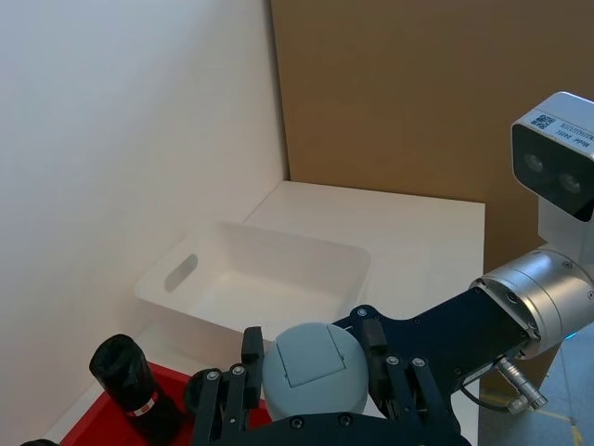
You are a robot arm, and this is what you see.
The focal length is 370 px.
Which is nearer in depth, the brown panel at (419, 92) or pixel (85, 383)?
pixel (85, 383)
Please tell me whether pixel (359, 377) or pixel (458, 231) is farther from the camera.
pixel (458, 231)
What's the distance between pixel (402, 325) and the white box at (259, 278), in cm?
about 44.3 cm
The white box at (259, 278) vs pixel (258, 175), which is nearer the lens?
the white box at (259, 278)
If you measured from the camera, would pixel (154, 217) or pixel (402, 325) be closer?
pixel (402, 325)
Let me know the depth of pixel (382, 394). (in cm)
about 15.7 cm
